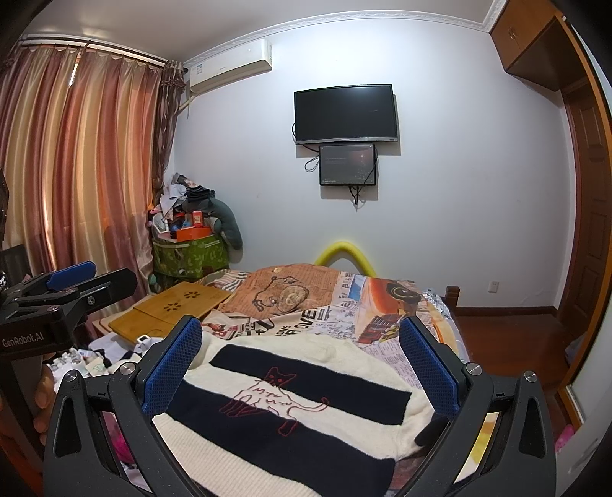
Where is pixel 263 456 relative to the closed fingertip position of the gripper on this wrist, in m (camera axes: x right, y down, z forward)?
(-0.044, 0.209, 0.077)

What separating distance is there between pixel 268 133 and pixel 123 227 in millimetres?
1409

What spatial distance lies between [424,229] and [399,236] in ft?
0.623

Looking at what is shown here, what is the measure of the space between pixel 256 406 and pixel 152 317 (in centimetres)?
72.1

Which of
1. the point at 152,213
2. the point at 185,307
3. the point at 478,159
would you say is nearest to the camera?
the point at 185,307

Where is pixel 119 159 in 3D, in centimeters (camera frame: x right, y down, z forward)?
(-150.1, -79.6, 143.9)

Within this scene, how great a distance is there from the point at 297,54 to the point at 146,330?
2170mm

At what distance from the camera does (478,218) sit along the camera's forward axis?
1.348m

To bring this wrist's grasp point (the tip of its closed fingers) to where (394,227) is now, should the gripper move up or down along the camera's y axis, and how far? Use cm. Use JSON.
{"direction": "up", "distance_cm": 23.1}

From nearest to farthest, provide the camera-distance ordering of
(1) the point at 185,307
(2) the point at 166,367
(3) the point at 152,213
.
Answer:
(2) the point at 166,367 < (1) the point at 185,307 < (3) the point at 152,213

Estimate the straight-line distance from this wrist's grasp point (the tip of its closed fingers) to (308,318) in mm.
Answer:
591

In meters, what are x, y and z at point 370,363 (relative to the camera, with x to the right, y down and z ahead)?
(0.152, 0.231, 0.444)

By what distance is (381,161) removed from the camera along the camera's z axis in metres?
1.508

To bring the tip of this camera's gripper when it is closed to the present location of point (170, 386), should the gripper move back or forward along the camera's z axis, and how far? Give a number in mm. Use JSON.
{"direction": "back", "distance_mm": 52}

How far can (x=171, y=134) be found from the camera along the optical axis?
1.919m

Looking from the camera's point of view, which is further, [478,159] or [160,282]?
[160,282]

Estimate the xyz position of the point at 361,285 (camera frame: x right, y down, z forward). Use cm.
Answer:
(25.5, 12.4, 93.3)

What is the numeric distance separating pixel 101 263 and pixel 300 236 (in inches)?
62.57

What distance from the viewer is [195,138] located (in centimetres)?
196.5

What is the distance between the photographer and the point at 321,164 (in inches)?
62.28

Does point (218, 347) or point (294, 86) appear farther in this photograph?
point (294, 86)

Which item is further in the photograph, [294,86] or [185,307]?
[294,86]

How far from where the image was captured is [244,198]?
193.1cm

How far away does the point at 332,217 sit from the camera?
1729mm

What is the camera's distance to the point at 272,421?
26.2 centimetres

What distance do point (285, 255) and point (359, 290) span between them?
108.7 cm

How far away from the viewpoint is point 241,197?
193.8 centimetres
